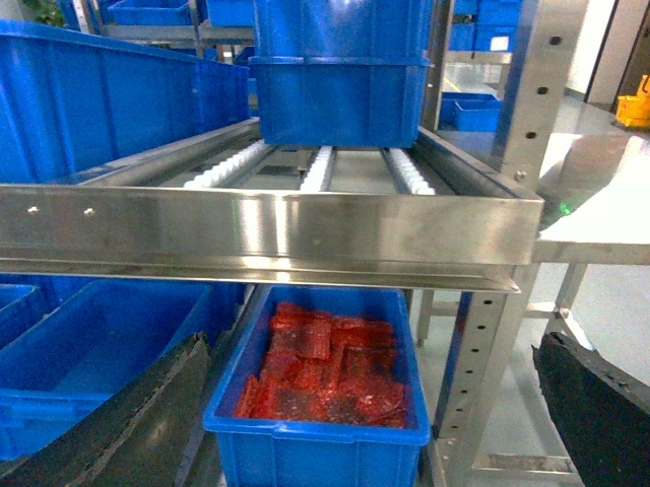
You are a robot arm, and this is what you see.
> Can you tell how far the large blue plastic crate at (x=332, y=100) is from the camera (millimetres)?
816 mm, roughly.
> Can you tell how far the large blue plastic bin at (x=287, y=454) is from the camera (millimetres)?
642 mm, roughly.
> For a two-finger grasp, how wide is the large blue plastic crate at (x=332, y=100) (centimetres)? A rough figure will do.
roughly 17 cm
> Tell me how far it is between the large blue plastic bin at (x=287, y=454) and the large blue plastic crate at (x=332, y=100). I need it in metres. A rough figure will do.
0.65 m or so.
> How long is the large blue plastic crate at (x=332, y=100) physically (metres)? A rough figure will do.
Roughly 0.32 m.
